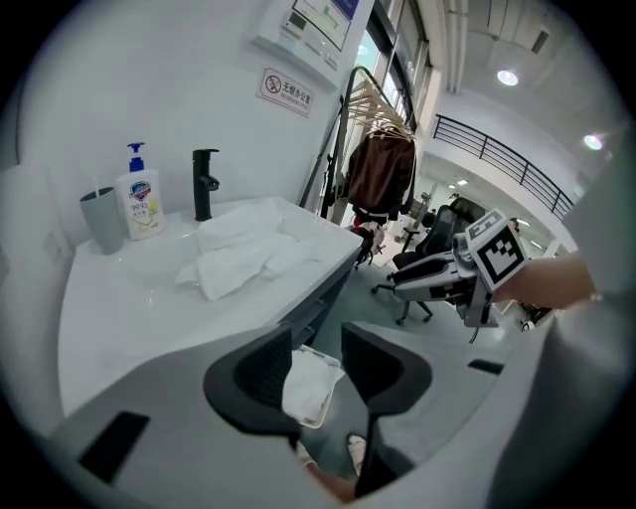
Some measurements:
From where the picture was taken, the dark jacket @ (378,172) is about 1114 millimetres away.
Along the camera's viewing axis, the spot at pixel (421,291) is 180 millimetres out.
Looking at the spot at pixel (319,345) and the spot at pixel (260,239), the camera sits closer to the spot at pixel (260,239).
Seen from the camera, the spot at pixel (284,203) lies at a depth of 588 millimetres.
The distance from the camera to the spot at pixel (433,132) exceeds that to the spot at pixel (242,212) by 2728 millimetres.
